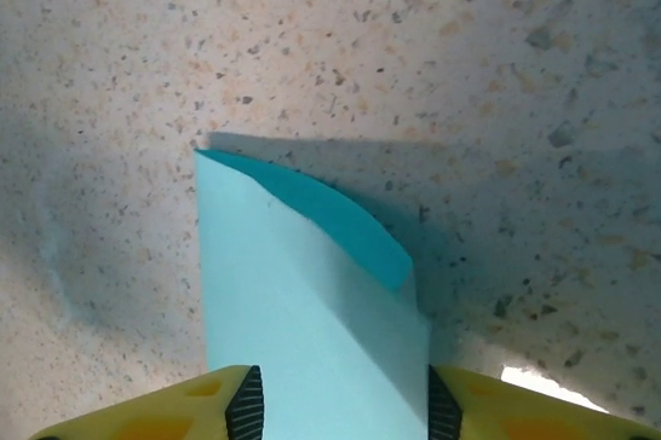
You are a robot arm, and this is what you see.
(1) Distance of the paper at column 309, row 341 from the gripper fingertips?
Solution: Approximately 42 mm.
